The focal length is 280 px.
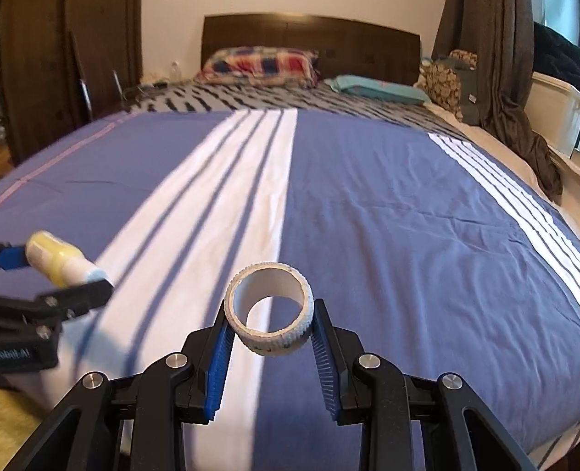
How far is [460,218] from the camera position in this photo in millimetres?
400

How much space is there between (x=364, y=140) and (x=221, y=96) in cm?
78.1

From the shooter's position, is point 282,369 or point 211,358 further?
point 282,369

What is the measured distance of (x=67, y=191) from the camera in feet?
1.27

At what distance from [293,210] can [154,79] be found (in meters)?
2.10

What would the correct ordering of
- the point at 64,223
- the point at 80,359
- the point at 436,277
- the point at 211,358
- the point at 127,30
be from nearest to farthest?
the point at 211,358
the point at 80,359
the point at 436,277
the point at 64,223
the point at 127,30

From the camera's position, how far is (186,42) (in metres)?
1.61

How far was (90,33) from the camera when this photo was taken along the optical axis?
3.484 ft

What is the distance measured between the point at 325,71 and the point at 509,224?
5.292 feet

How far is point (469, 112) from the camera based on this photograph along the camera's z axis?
120.2 cm

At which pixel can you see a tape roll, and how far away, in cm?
(269, 321), 21.9 cm

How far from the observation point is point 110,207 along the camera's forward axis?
35.2 cm

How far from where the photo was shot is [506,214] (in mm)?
443

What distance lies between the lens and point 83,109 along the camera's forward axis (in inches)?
47.96

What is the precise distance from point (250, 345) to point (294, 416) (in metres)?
0.11

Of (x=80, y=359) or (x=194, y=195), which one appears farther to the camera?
(x=194, y=195)

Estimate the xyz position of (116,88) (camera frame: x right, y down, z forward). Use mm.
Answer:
(-1138, -999, 1447)

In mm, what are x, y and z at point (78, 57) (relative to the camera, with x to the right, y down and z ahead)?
(-1166, -1030, 1018)
